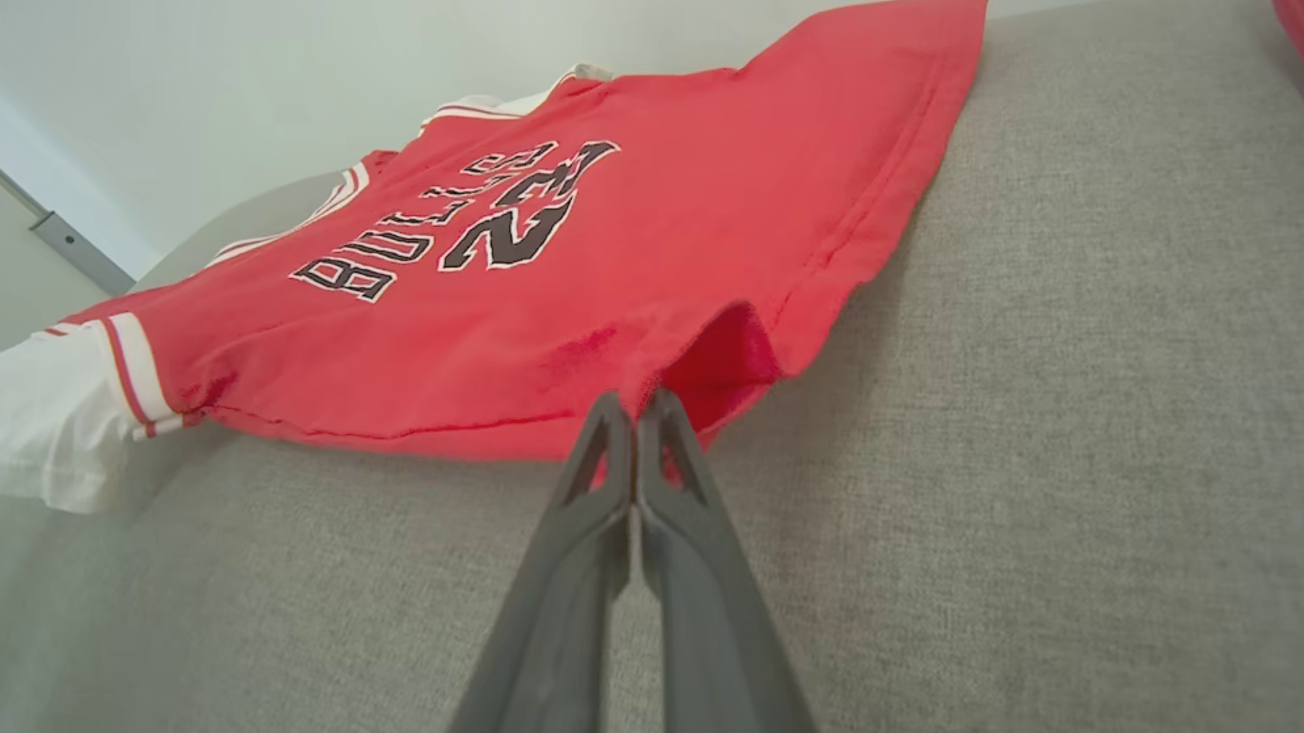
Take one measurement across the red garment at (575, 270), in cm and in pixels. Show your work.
Actual size ≈ 33.8 cm
Endpoints: (124, 383), (929, 182)
Size in pixels = √((929 − 124)² + (383 − 182)²) = 830 px
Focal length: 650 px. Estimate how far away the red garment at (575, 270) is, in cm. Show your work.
Depth = focal length × actual size / size in pixels = 650 × 33.8 / 830 = 26.5 cm
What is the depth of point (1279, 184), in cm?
17.5
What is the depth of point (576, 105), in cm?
39.0
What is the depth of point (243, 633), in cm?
21.5
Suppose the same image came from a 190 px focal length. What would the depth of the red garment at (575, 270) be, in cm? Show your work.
Depth = focal length × actual size / size in pixels = 190 × 33.8 / 830 = 7.7 cm
